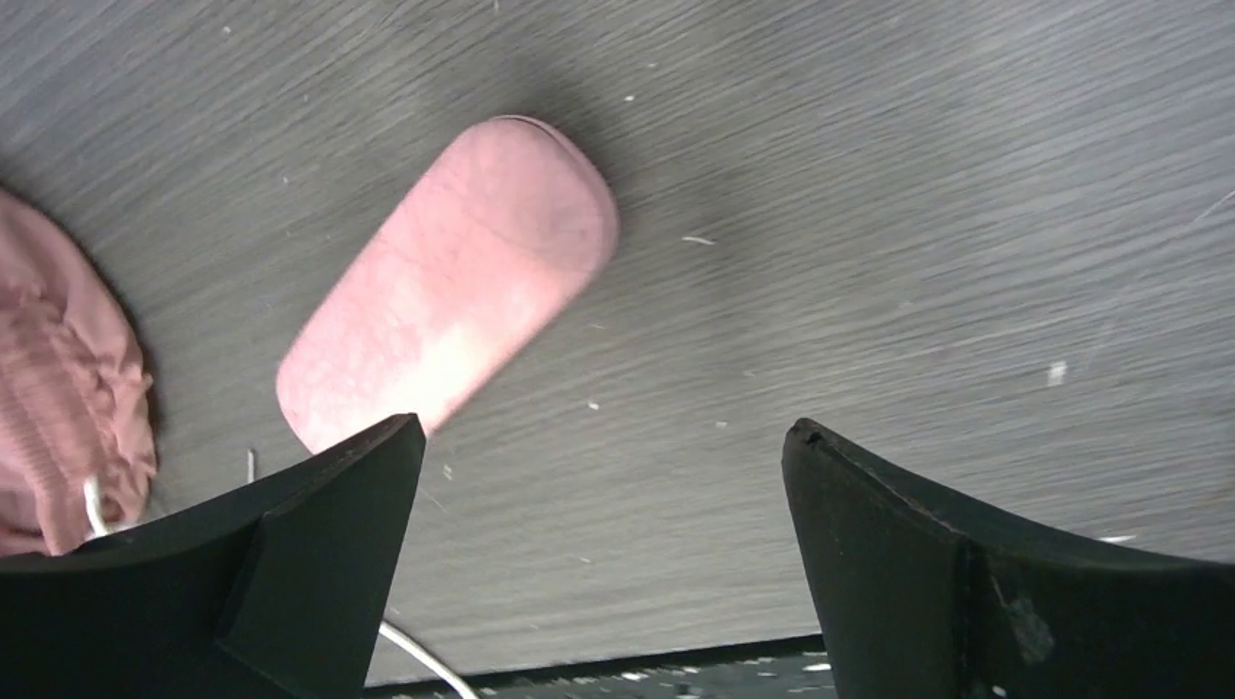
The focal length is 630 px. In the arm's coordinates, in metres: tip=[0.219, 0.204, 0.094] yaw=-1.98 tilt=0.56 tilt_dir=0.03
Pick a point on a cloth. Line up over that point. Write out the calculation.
Cloth: at (75, 382)
Going straight down, the gripper lands at: (662, 322)
Error right in the image ≈ -0.246 m
Error up in the image ≈ -0.036 m
Image right, in the arm's axes = (cos(yaw), sin(yaw)) = (cos(-1.98), sin(-1.98)) = (-0.398, -0.917)
Image up, in the arm's axes = (-sin(yaw), cos(yaw)) = (0.917, -0.398)
Move = error right * image right + error up * image up = -0.246 * (-0.398, -0.917) + (-0.036) * (0.917, -0.398) = (0.065, 0.240) m
Goal = tip + move = (0.219, 0.204) + (0.065, 0.240) = (0.284, 0.444) m
Length of the move = sqrt(0.065^2 + 0.240^2) = 0.249 m
Lined up before moving (within 0.02 m)? 0.249 >= 0.02, so no
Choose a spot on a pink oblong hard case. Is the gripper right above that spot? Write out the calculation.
Pink oblong hard case: at (491, 246)
Going straight down, the gripper lands at: (662, 322)
Error right in the image ≈ -0.045 m
Error up in the image ≈ 0.033 m
Image right, in the arm's axes = (cos(yaw), sin(yaw)) = (cos(-1.98), sin(-1.98)) = (-0.398, -0.917)
Image up, in the arm's axes = (-sin(yaw), cos(yaw)) = (0.917, -0.398)
Move = error right * image right + error up * image up = -0.045 * (-0.398, -0.917) + 0.033 * (0.917, -0.398) = (0.048, 0.028) m
Goal = tip + move = (0.219, 0.204) + (0.048, 0.028) = (0.267, 0.232) m
Length of the move = sqrt(0.048^2 + 0.028^2) = 0.056 m
Lined up (within 0.02 m)? 0.056 >= 0.02, so no
